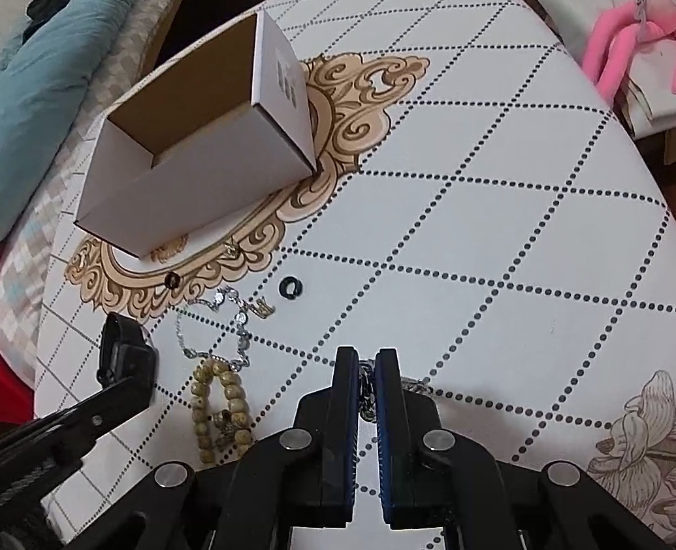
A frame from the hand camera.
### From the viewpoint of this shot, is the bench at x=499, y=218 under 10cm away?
no

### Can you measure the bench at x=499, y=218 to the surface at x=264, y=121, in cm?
13.6cm

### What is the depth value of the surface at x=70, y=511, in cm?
25.9cm

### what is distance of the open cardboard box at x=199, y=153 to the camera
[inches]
8.7in

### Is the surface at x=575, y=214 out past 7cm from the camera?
yes

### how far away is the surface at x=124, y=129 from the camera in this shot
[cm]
32.0cm

